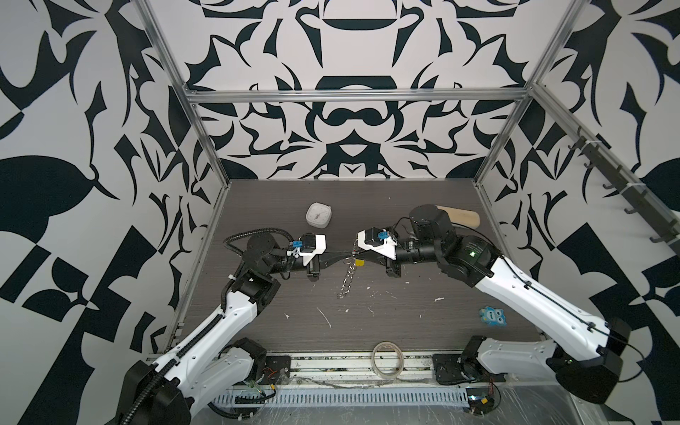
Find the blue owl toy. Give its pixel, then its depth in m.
(496, 317), 0.833 m
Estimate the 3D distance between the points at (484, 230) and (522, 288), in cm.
68.2
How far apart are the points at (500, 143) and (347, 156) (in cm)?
62.5
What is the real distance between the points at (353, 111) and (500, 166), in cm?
66.2
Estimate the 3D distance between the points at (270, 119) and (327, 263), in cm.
66.4
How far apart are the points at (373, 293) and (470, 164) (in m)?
0.74
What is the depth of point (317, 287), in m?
0.91
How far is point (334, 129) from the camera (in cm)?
107.0
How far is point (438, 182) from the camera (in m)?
1.26
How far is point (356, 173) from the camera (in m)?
1.25
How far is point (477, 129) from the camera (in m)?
1.08
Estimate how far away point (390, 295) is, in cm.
89.9
